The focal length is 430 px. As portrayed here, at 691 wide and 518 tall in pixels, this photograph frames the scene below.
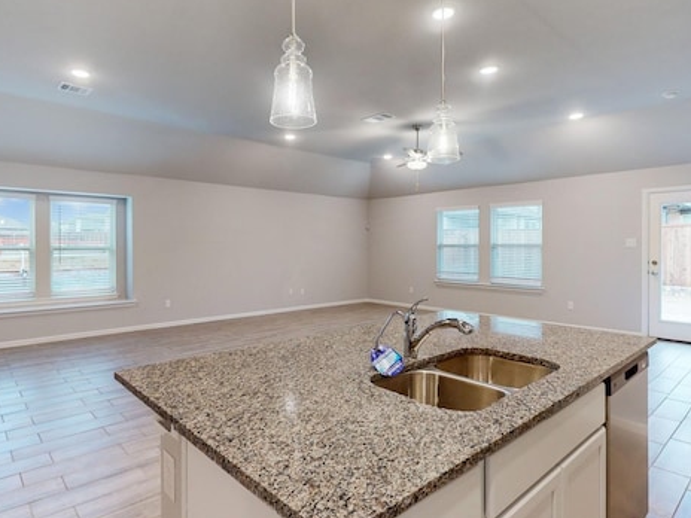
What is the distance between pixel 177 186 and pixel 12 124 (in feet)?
7.99

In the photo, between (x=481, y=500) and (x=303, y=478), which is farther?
(x=481, y=500)

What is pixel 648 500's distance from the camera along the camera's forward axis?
2.44 meters

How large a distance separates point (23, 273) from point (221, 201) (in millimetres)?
3055

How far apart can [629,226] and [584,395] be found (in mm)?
5741

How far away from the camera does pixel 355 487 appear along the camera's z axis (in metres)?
0.85

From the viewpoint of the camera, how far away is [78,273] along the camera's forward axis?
601cm

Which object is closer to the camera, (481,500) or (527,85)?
(481,500)

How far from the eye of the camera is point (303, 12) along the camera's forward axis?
271cm

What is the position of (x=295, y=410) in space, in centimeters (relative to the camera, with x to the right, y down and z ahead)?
(-15, 43, 123)

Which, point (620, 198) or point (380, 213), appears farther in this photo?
point (380, 213)

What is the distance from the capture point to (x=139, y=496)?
2.28 metres

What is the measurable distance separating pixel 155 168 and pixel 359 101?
345 cm

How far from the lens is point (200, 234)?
275 inches

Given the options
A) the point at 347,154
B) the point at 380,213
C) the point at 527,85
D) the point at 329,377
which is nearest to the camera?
the point at 329,377

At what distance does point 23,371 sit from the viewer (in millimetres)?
4233

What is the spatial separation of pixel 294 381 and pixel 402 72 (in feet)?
10.4

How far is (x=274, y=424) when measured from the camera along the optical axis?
1.13m

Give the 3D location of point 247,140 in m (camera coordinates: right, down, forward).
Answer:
(-1.48, -1.78, 6.21)

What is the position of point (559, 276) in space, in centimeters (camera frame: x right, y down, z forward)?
(332, 25, 702)

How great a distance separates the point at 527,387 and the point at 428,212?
7.28 meters

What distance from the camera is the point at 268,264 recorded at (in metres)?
7.97

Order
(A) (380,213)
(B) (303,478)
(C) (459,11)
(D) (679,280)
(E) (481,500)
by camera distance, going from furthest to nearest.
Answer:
(A) (380,213)
(D) (679,280)
(C) (459,11)
(E) (481,500)
(B) (303,478)
